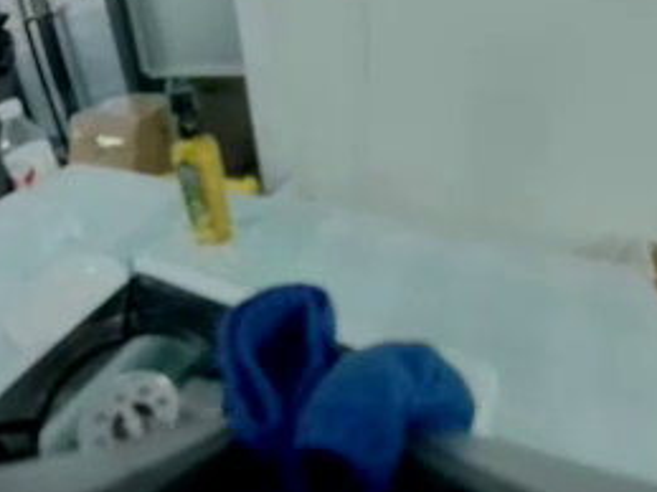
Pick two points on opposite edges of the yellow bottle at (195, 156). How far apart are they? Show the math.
True size ≈ 20.0 cm
Edges: (179, 90), (217, 243)
Size in the image = sqrt((217 - 179)^2 + (243 - 90)^2) = 158 px
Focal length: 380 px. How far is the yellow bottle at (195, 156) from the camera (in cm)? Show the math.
Depth = focal length * true size / size in the image = 380 * 20.0 / 158 = 48.1 cm
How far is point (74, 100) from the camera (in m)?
2.180
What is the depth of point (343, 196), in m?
1.212
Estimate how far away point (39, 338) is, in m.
0.359
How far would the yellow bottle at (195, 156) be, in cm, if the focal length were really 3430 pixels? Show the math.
Depth = focal length * true size / size in the image = 3430 * 20.0 / 158 = 434.2 cm
